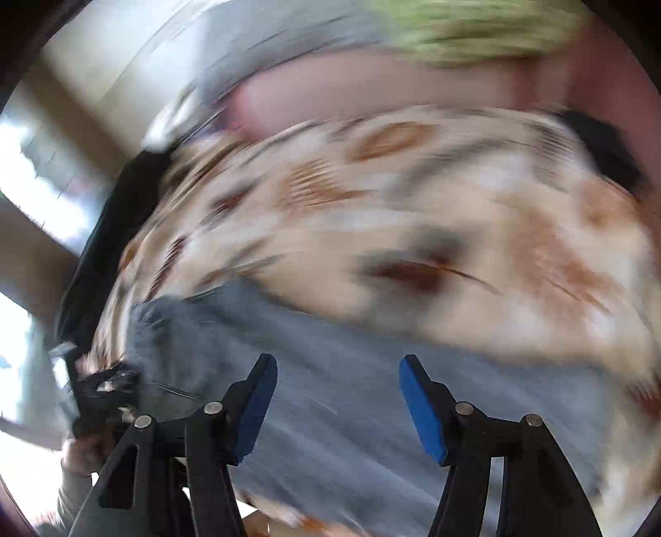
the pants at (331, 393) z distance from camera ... 198 millimetres
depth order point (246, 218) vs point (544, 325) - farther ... Point (246, 218)
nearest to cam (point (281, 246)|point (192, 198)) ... Point (281, 246)
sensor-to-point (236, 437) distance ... 64 millimetres
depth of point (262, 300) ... 266 millimetres
